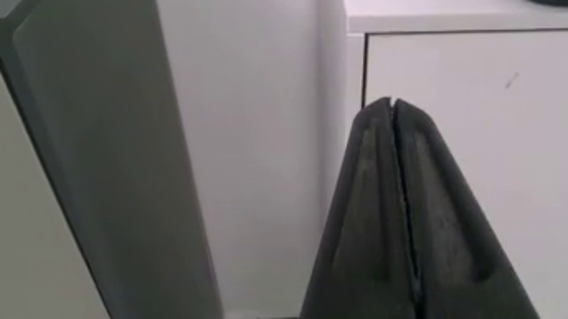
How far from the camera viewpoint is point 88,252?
41.3 cm

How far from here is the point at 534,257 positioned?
0.493 m

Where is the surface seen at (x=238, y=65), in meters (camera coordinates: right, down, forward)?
(-0.053, -0.115, 0.667)

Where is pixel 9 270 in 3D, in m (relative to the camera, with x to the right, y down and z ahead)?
(-0.201, 0.082, 0.428)

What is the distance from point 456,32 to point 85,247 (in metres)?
0.301

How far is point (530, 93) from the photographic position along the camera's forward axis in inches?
14.44

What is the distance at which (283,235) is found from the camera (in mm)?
893

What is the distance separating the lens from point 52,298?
17.71 inches

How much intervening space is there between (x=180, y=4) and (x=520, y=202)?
1.370 feet

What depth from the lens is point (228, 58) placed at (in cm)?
66.0

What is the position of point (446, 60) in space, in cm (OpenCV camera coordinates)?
(11.0, -6.7, 35.2)

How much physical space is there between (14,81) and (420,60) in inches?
9.62

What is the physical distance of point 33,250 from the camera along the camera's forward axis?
16.22 inches

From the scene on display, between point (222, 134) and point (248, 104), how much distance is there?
0.063 m

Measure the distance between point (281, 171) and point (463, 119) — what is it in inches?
16.90

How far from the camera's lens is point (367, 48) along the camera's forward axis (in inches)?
13.70

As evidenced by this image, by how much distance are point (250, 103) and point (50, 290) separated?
345mm

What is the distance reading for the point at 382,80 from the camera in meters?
0.365
